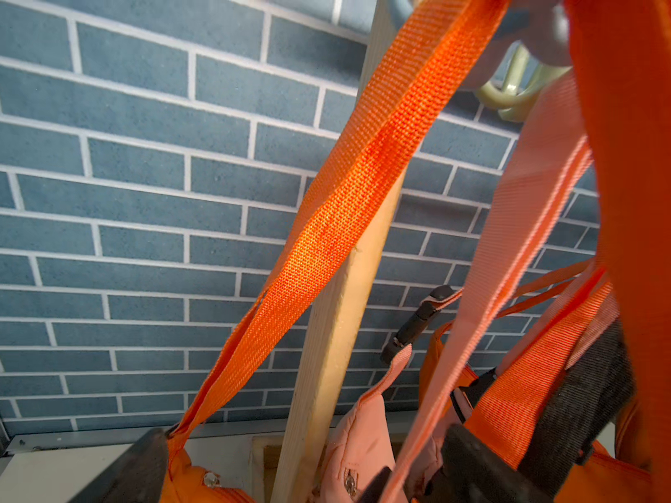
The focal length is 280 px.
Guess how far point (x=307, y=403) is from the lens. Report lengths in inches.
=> About 7.1in
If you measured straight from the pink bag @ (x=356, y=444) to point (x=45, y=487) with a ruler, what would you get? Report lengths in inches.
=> About 15.4in
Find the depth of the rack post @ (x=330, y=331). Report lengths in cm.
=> About 15.6cm
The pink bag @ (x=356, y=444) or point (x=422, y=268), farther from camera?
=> Point (x=422, y=268)
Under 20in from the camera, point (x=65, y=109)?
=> Yes
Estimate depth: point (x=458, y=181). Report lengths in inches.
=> About 15.3in
